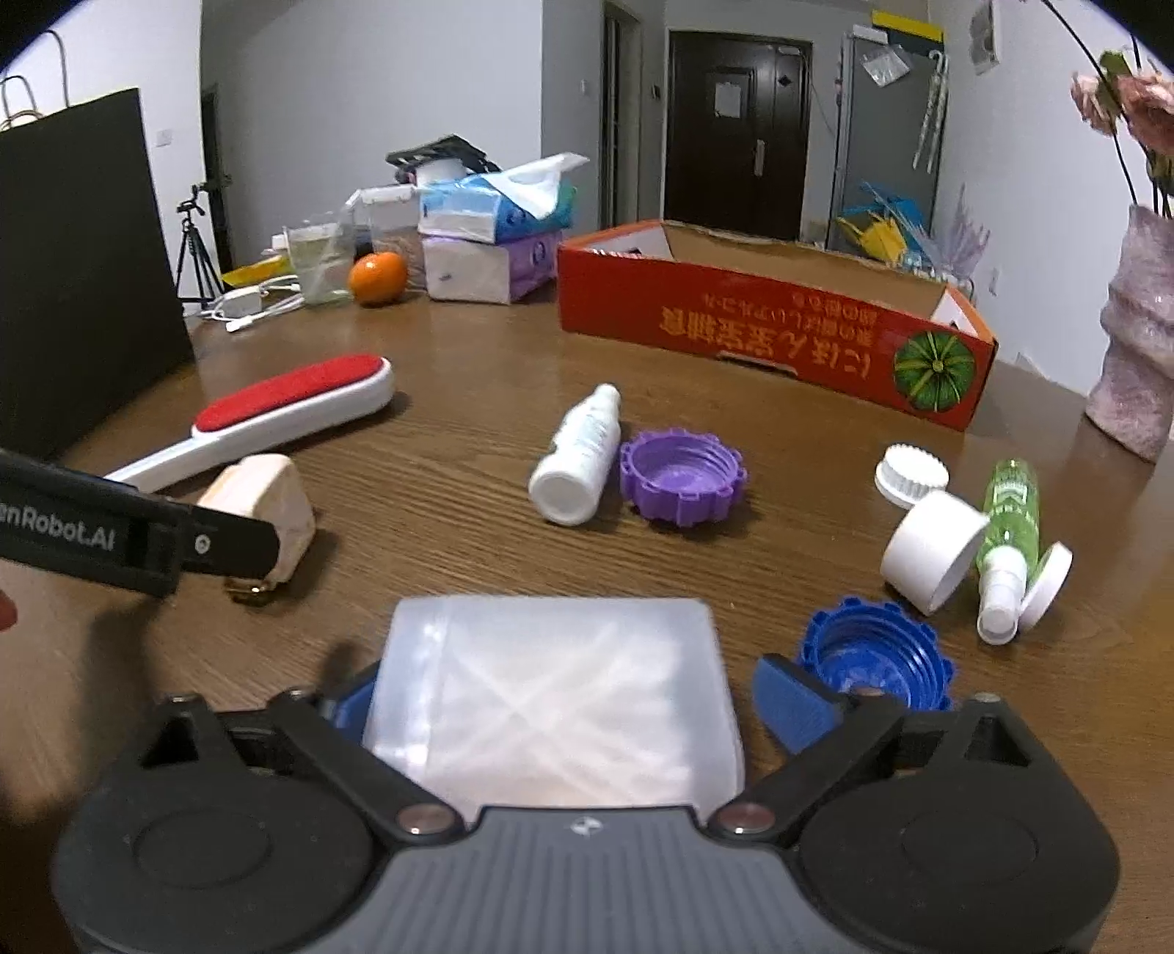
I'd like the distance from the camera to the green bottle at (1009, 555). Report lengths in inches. 7.0 inches from the camera.
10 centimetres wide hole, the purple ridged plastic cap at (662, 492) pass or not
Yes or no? yes
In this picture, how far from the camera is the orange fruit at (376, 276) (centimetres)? 49.2 centimetres.
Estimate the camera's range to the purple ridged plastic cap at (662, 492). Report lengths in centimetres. Looks like 21.5 centimetres.
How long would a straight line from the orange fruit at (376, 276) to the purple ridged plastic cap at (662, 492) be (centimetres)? They're about 44.7 centimetres apart.
